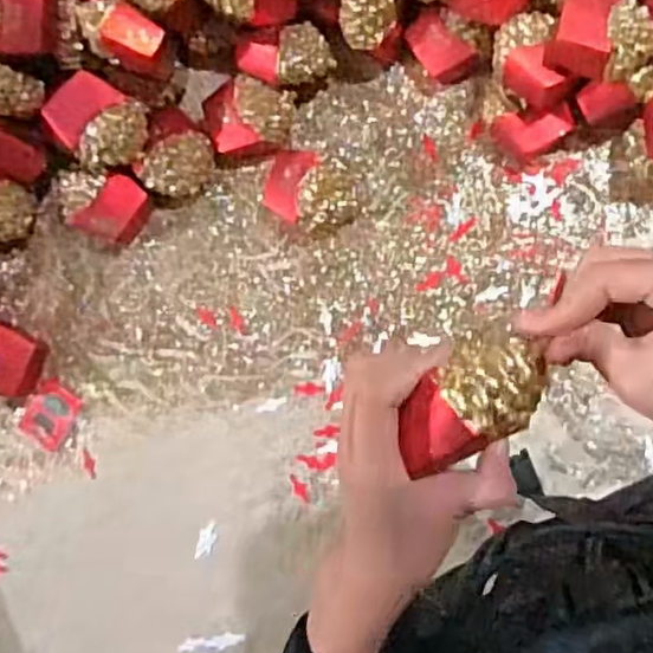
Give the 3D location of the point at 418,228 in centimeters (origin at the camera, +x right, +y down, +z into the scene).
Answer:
(8.9, -9.3, 71.9)

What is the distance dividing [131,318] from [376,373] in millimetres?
488

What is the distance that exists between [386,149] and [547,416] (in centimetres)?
29.2

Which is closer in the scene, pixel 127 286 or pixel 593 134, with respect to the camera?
pixel 593 134

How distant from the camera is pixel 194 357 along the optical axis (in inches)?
30.59

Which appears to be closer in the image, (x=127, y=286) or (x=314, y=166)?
(x=314, y=166)

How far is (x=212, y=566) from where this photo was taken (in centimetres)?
76.4

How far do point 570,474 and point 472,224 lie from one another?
0.816 feet

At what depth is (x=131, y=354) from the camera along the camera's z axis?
0.79 meters

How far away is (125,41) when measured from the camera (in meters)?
0.68

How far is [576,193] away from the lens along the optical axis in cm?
68.7

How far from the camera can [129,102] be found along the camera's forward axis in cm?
73.2

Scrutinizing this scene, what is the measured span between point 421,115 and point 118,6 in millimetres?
276

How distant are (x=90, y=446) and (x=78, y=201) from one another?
238 mm

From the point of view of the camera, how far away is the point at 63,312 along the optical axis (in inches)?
32.08

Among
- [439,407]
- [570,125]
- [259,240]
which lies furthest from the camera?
[259,240]

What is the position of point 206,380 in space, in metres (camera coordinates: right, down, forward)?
(-0.111, 0.051, 0.774)

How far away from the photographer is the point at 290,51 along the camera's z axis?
0.70 m

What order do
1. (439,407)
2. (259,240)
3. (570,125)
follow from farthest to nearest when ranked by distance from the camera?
(259,240)
(570,125)
(439,407)

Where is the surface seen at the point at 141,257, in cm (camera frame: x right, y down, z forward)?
(-17.6, -6.9, 79.2)

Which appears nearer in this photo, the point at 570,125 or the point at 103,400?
the point at 570,125

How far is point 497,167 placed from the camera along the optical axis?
70.1 centimetres

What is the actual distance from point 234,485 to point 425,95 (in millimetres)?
415
